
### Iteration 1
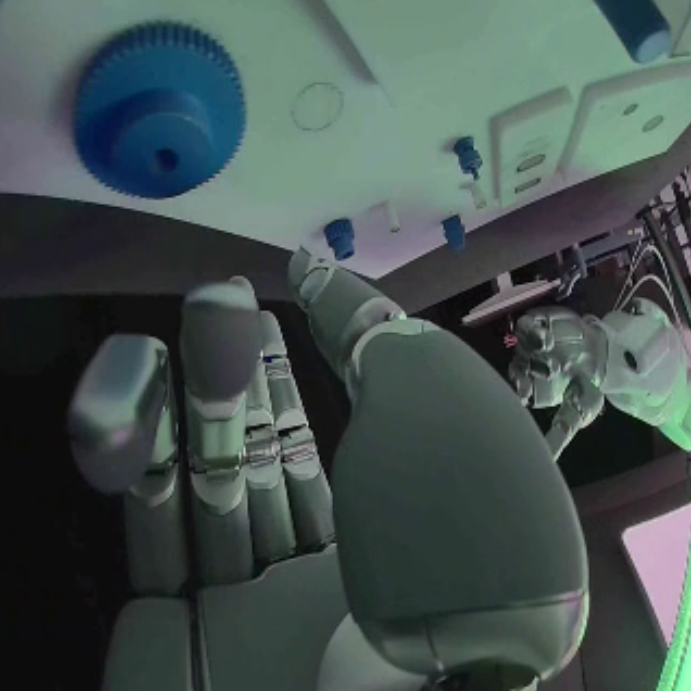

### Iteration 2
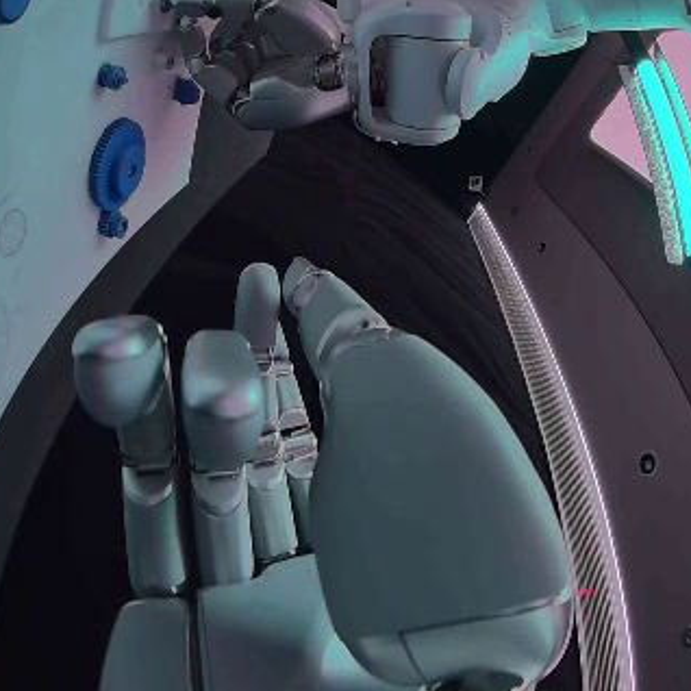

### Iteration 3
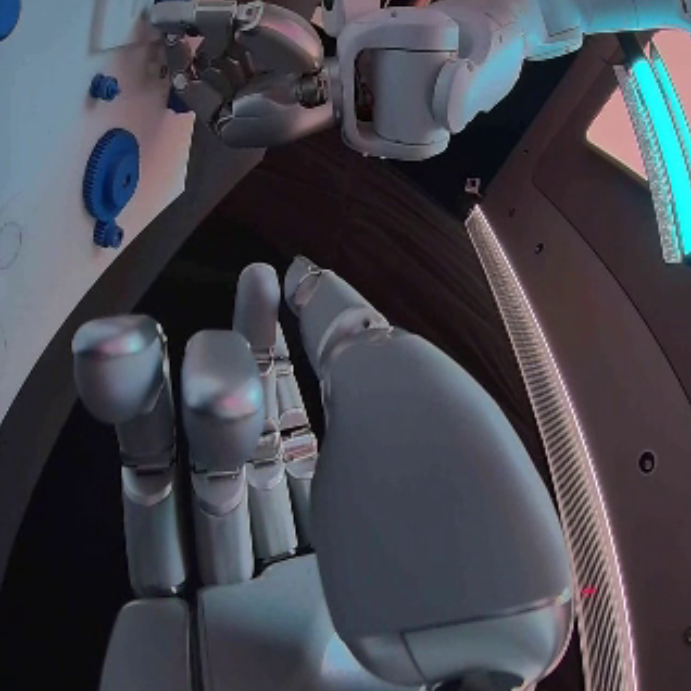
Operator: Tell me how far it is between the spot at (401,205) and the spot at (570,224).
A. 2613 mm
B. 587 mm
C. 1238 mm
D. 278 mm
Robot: C. 1238 mm
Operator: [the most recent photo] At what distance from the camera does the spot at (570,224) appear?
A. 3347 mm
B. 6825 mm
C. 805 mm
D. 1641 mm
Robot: D. 1641 mm
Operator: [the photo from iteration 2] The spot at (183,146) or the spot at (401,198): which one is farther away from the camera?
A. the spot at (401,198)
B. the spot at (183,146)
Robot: A. the spot at (401,198)
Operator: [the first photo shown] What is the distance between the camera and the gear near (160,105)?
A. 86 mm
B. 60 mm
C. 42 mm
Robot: B. 60 mm
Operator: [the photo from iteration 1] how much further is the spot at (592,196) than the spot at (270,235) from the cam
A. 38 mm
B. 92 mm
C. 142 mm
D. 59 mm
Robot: B. 92 mm
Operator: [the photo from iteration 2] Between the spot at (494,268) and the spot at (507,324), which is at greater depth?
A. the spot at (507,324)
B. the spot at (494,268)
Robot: B. the spot at (494,268)
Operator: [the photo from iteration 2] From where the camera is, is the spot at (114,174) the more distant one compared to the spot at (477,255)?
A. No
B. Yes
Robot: A. No
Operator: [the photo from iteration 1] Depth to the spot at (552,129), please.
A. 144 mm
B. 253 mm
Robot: A. 144 mm
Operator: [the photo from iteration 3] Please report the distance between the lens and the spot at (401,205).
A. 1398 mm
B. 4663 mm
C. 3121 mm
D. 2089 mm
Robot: D. 2089 mm
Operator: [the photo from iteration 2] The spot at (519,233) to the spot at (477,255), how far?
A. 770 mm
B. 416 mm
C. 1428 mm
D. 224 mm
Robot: B. 416 mm
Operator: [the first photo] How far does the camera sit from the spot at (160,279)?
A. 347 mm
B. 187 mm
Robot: B. 187 mm
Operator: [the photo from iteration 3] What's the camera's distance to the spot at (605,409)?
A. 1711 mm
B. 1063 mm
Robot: B. 1063 mm
